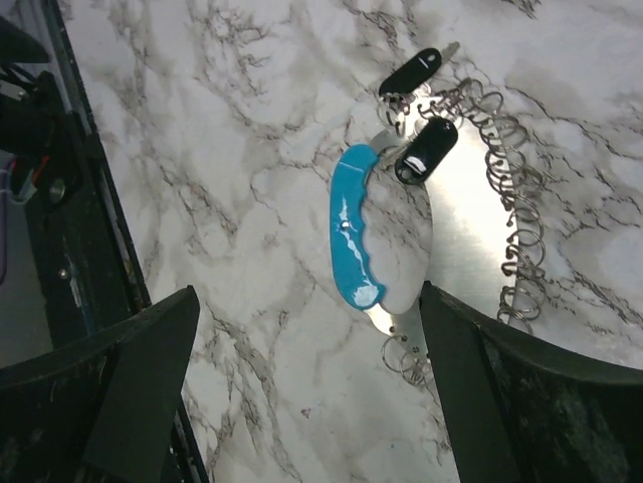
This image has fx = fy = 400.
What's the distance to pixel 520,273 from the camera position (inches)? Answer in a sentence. The camera sees pixel 520,273 at a depth of 9.0 inches.
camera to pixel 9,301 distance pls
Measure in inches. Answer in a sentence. Pixel 9,301 lies at roughly 19.1 inches from the camera.
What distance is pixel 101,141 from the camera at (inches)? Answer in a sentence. Measured from the camera, pixel 101,141 is 17.6 inches away.
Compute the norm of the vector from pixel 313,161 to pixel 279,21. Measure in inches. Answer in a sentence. Between pixel 313,161 and pixel 279,21, the distance is 5.5 inches.
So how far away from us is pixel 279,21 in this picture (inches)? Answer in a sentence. The estimated depth of pixel 279,21 from the camera is 13.6 inches.
